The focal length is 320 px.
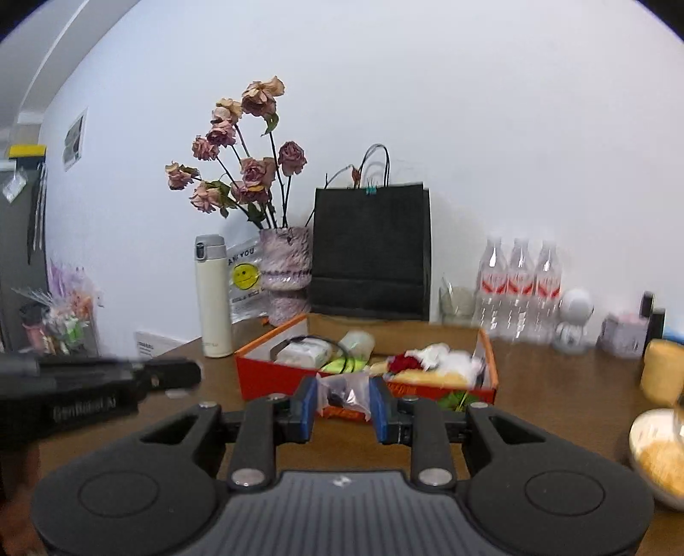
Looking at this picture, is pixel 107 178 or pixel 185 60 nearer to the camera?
pixel 185 60

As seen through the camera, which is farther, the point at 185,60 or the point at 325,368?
the point at 185,60

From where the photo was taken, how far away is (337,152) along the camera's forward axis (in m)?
0.71

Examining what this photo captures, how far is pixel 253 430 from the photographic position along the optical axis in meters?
0.07

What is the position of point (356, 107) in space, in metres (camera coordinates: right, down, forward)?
(0.031, -0.490, 0.665)

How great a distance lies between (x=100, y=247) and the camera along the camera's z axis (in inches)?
47.44

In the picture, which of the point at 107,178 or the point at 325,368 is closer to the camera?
the point at 325,368

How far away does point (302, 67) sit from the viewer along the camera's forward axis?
0.68 metres

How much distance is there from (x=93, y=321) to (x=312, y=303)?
4.977 ft

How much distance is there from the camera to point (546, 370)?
474 millimetres

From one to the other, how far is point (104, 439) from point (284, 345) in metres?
0.32

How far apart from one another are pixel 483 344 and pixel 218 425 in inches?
17.42

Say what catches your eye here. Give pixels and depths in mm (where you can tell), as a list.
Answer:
- small clear plastic bag (346, 391)
- pale bowl (658, 457)
- flat black paper bag (371, 252): 637 mm
- shallow orange cardboard box (273, 376): 383 mm
- brown wooden table (555, 385): 419 mm

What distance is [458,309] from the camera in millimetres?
670

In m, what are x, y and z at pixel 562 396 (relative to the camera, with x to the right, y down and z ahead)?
(0.332, 0.133, 0.386)

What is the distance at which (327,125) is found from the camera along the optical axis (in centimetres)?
70.3

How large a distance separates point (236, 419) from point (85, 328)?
6.363 ft

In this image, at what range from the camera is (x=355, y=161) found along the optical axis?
0.70 metres
